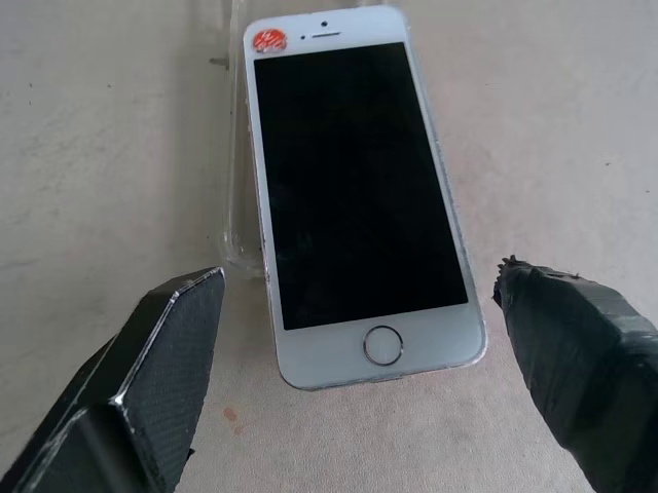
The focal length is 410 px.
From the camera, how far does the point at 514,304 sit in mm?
90

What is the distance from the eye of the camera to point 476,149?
0.471ft

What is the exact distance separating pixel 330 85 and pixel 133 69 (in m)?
0.078

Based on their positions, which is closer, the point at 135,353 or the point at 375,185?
the point at 135,353

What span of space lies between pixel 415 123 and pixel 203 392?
0.314 feet

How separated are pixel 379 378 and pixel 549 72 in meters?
0.134

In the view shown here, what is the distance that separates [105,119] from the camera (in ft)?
0.477

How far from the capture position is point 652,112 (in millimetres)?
149

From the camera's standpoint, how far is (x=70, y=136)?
0.472 ft

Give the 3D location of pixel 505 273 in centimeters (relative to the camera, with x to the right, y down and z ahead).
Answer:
(4.2, 0.6, 9.4)

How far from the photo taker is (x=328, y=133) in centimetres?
12.3

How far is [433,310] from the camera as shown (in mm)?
106

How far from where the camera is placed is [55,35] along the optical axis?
15.6 cm

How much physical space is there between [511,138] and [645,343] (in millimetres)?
102

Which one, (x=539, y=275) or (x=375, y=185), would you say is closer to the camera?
(x=539, y=275)

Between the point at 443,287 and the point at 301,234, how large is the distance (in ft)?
0.134

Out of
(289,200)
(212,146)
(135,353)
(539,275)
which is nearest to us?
(135,353)

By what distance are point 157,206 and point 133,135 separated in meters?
0.030

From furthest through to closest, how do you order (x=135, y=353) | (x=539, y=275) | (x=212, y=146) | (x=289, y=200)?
(x=212, y=146) → (x=289, y=200) → (x=539, y=275) → (x=135, y=353)

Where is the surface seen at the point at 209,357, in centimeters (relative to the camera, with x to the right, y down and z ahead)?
(-2.5, 2.4, 8.8)

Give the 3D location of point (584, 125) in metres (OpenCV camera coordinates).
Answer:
(0.095, -0.044, 0.146)

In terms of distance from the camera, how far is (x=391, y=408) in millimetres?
116
